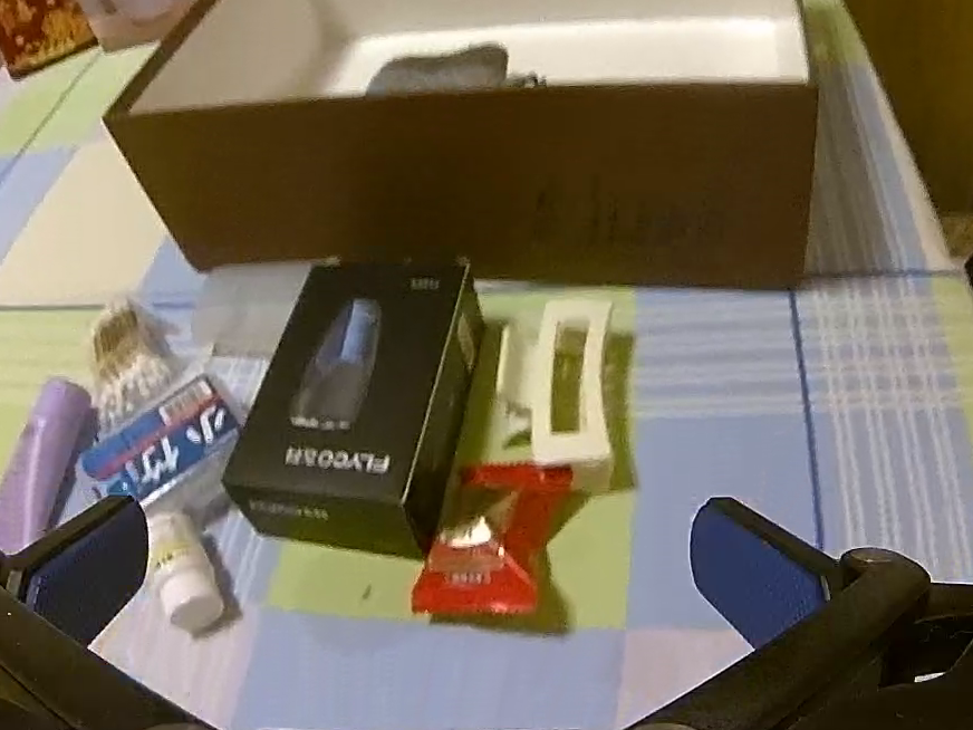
### Between the red sachet and the box at (350, 435), which one has the shorter length in reality?
the red sachet

### In the image, is the red sachet down or up with respect to the box at (350, 435)?
down

